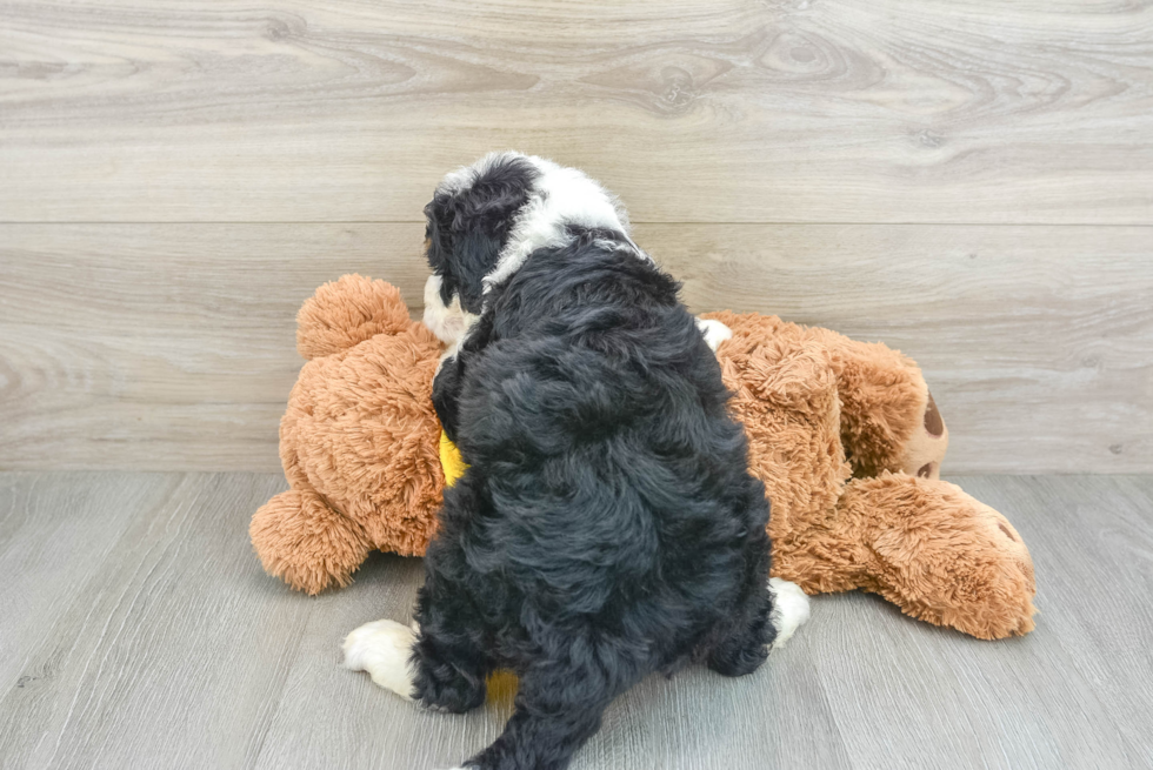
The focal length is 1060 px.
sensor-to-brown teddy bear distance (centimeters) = 68.4
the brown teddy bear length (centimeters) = 48.0
